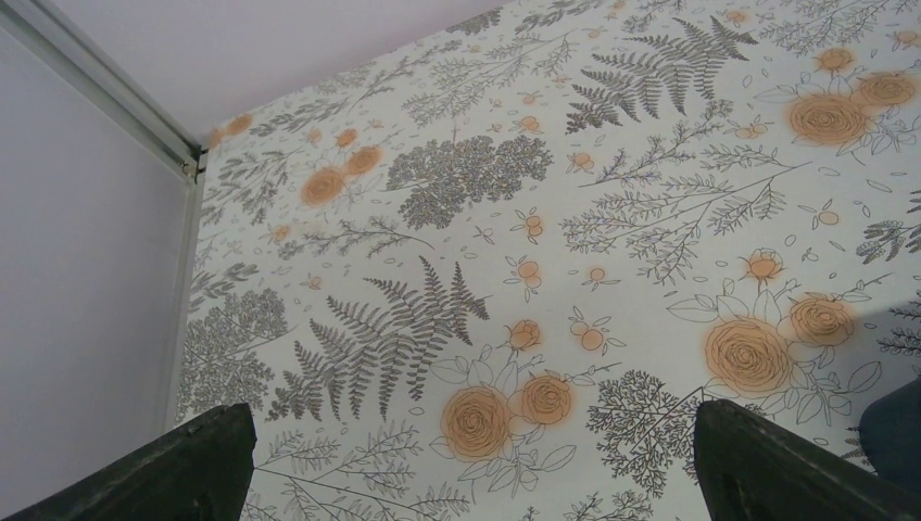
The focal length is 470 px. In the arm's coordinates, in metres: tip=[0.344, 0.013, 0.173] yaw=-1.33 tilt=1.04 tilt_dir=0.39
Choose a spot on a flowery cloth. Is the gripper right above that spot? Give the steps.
Flowery cloth: at (560, 230)
Going straight down, the gripper lands at: (560, 509)
Error right in the image ≈ 0.020 m
Error up in the image ≈ 0.162 m
Image right, in the arm's axes = (cos(yaw), sin(yaw)) = (cos(-1.33), sin(-1.33)) = (0.238, -0.971)
Image up, in the arm's axes = (-sin(yaw), cos(yaw)) = (0.971, 0.238)
Move = error right × image right + error up × image up = 0.020 × (0.238, -0.971) + 0.162 × (0.971, 0.238) = (0.162, 0.019) m
Goal = tip + move = (0.344, 0.013) + (0.162, 0.019) = (0.506, 0.032) m
Distance to move = √(0.162² + 0.019²) = 0.163 m
Lined up (within 0.02 m)? 0.163 ≥ 0.02, so no
